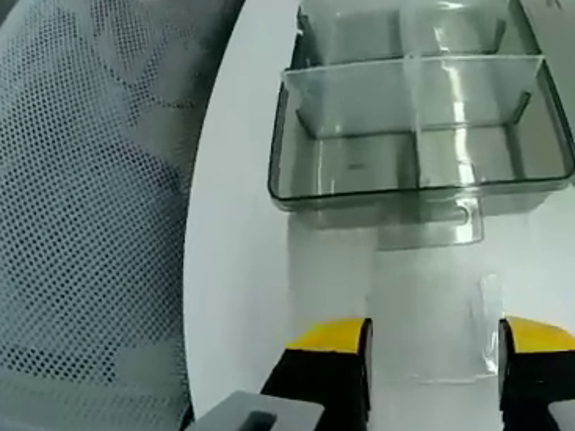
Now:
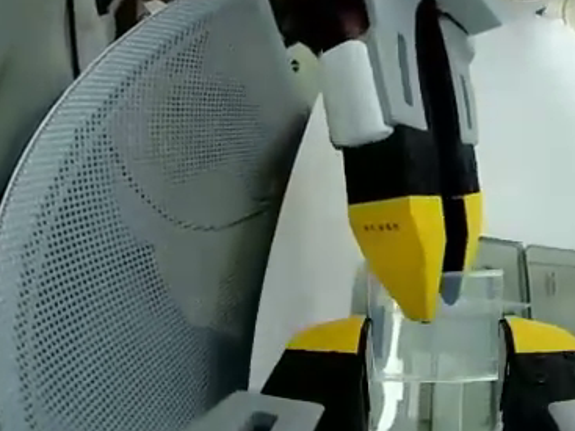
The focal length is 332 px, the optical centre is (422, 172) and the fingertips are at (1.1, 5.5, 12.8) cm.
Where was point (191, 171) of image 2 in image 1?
[144, 47]
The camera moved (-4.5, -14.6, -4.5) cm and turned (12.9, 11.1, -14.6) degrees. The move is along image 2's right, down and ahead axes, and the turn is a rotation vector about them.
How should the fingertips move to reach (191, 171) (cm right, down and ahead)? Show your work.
In image 1: (144, 47)
Lens distortion: too large to triangulate
Estimated depth ≈ 21.2 cm
Right of the camera ≈ -17.9 cm
Down from the camera ≈ -0.1 cm
From the fingertips = (right, down, depth) − fingertips = (-17.9, -0.1, 21.2) − (1.1, 5.5, 12.8) = (-19.0, -5.6, 8.4) cm
Is that point where the fingertips would close? no
